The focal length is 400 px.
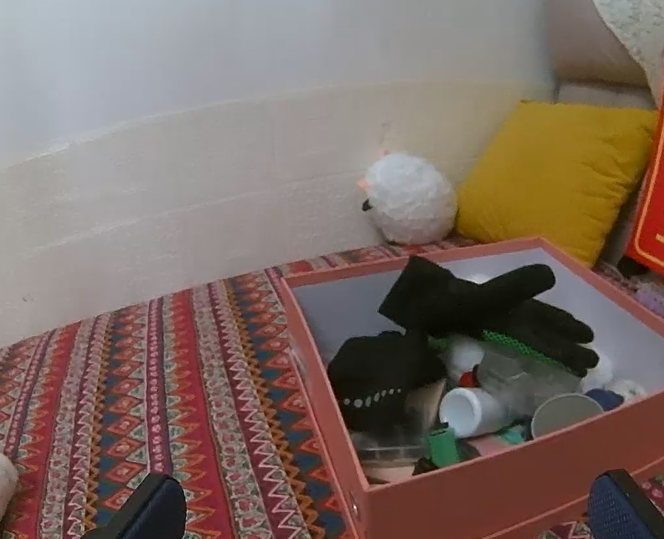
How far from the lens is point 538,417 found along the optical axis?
257mm

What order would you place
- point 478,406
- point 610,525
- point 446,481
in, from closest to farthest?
1. point 610,525
2. point 446,481
3. point 478,406

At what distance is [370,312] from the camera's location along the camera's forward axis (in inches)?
18.13

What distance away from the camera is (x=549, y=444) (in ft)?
0.632

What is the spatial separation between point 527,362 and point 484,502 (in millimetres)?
145

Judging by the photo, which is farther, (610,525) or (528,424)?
(528,424)

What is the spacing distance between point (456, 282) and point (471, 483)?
20.1 cm

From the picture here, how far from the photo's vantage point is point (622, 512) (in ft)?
0.205

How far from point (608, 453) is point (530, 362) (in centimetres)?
11.2

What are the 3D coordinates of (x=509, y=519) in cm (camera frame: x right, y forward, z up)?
(11.7, 21.6, -16.6)

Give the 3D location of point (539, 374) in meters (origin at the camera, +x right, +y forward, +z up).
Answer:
(0.173, 0.301, -0.085)

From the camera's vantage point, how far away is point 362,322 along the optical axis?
46.2cm

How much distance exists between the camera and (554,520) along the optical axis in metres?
0.230

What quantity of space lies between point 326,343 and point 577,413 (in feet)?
0.945

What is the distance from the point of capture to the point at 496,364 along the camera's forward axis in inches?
12.68

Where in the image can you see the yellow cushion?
(552, 178)

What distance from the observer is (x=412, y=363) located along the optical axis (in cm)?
31.5

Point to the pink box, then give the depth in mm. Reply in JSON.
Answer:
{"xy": [520, 495], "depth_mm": 207}

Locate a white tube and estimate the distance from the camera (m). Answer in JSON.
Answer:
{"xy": [471, 411], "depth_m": 0.292}

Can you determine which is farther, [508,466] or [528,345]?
[528,345]
